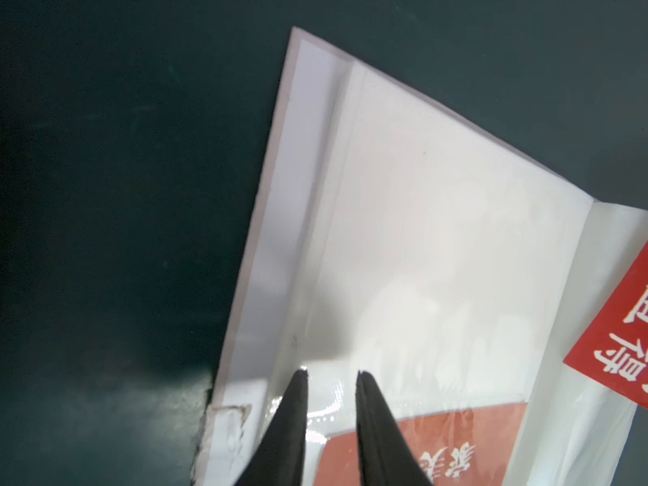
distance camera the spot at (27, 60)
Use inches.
Approx. 2.5 in
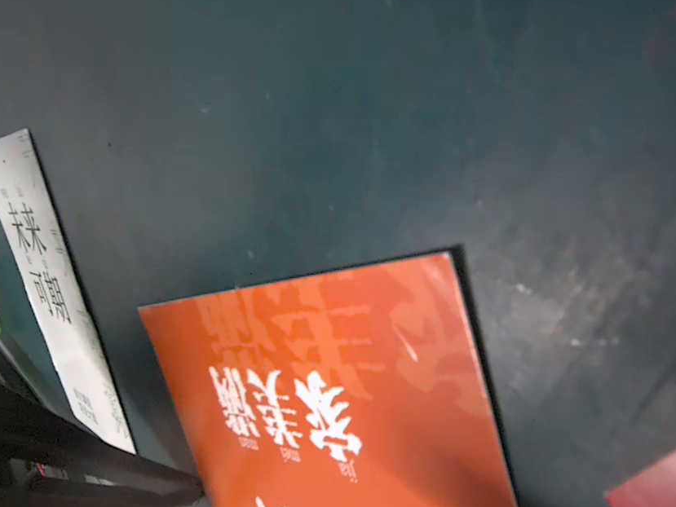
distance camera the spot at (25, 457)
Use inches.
Approx. 7.0 in
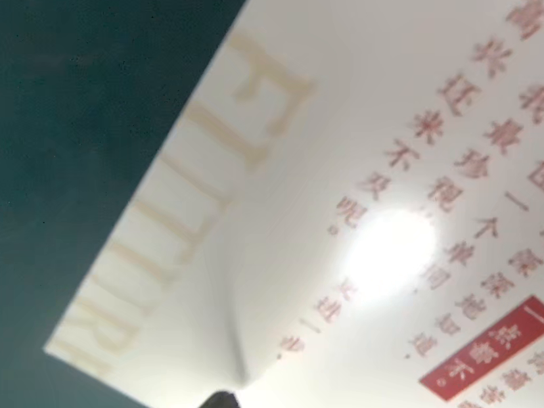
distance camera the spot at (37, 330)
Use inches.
Approx. 5.3 in
